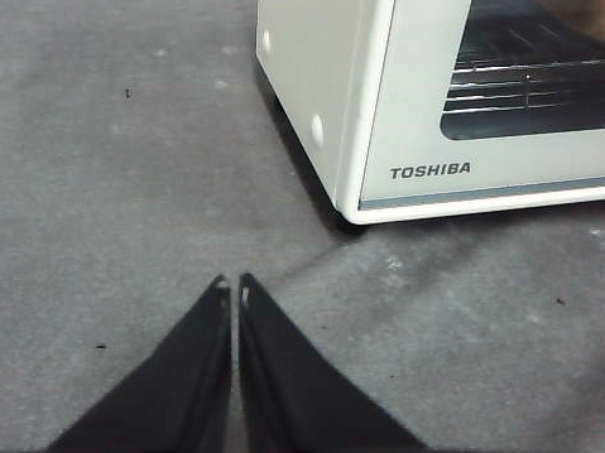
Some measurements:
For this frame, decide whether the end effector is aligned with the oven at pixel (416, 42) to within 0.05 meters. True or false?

False

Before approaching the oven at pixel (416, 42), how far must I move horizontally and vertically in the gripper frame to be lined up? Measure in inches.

Right 2.9 inches, up 1.3 inches

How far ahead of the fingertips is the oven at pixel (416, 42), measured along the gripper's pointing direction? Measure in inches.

4.9 inches

